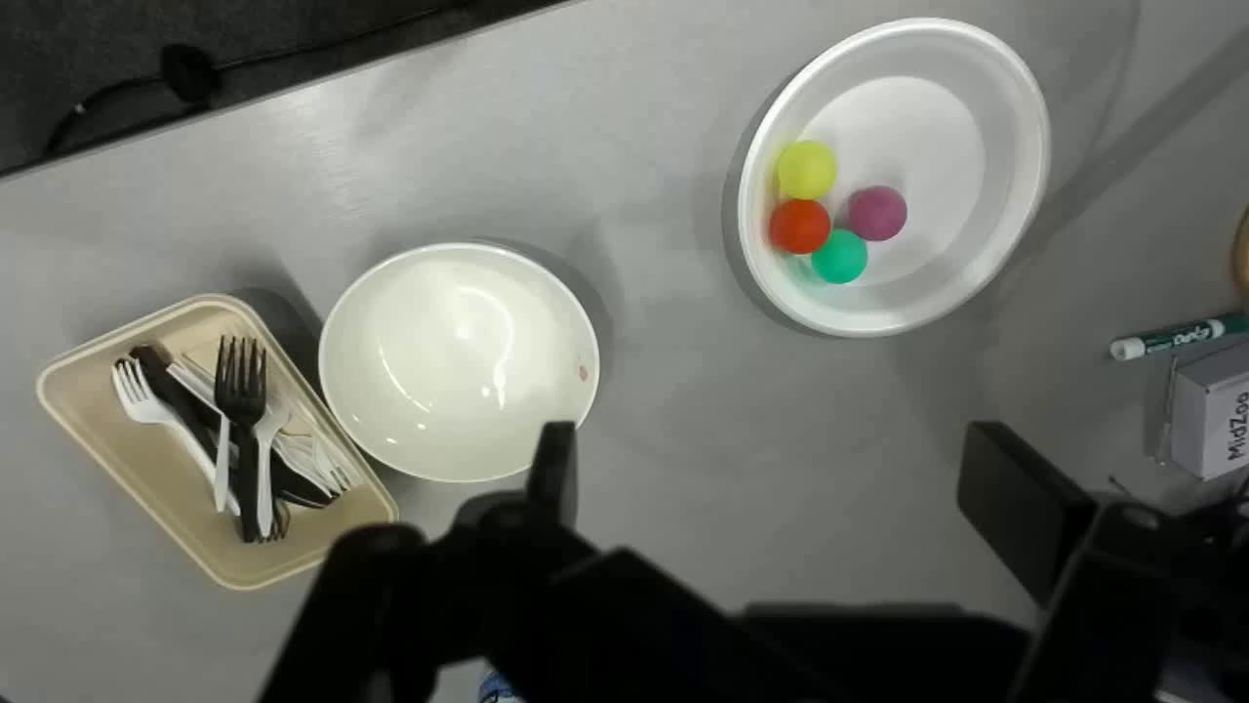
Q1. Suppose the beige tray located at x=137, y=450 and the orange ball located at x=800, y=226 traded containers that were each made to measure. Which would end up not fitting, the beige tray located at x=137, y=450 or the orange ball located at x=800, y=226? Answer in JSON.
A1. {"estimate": "the beige tray"}

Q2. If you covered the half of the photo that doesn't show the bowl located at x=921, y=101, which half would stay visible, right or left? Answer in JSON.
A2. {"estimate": "right"}

